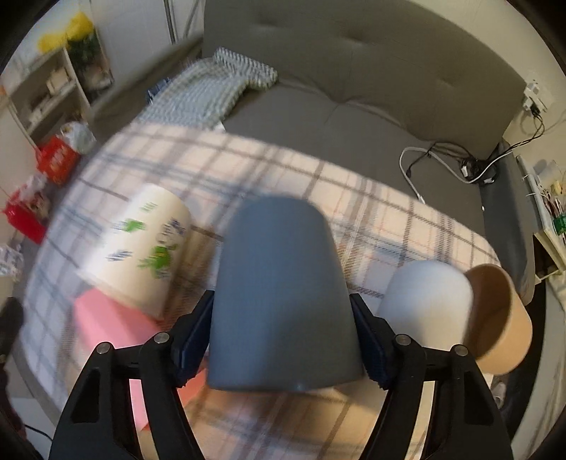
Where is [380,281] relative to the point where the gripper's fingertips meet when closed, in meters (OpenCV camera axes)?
(0.080, 0.000, 0.037)

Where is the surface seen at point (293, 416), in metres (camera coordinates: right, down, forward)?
(0.007, 0.131, 0.120)

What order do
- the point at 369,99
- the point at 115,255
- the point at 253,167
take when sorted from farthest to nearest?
the point at 369,99 → the point at 253,167 → the point at 115,255

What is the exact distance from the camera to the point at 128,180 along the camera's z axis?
0.631 ft

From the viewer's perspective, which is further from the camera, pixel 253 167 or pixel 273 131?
pixel 273 131

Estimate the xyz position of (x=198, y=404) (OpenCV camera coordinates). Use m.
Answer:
(-0.063, 0.124, 0.118)

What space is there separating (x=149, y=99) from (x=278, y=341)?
0.823m

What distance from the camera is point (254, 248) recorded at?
9.0cm

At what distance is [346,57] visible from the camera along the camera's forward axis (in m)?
0.468

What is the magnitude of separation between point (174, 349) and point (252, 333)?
0.098ft

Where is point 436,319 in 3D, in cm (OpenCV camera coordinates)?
(8.5, 4.5, 9.2)

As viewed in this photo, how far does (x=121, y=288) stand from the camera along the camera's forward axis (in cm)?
9.3

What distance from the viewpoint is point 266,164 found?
207 millimetres

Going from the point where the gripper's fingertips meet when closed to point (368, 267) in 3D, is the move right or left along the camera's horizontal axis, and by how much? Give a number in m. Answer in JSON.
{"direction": "right", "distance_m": 0.070}

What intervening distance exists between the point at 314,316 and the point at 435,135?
757 mm

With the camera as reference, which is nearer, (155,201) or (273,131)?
(155,201)

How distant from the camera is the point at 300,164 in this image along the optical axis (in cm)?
21.0

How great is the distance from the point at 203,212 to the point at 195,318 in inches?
4.69

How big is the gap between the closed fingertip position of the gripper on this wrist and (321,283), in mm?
47

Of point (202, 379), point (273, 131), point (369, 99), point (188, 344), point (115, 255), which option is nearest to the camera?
point (188, 344)

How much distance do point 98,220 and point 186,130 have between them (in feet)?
0.487

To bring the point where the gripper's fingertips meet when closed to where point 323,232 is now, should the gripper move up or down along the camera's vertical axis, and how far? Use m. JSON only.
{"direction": "up", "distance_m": 0.039}

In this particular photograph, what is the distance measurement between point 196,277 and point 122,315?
2.69 inches

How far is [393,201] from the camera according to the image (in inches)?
7.87

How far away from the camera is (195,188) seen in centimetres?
19.2

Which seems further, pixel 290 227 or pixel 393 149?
pixel 393 149

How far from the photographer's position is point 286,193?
0.194 m
